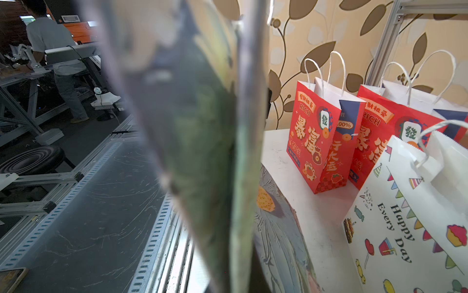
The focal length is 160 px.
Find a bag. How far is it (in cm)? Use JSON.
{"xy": [327, 114], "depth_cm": 39.8}
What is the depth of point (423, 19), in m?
0.513
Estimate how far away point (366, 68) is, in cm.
70.0
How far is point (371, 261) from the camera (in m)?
0.291
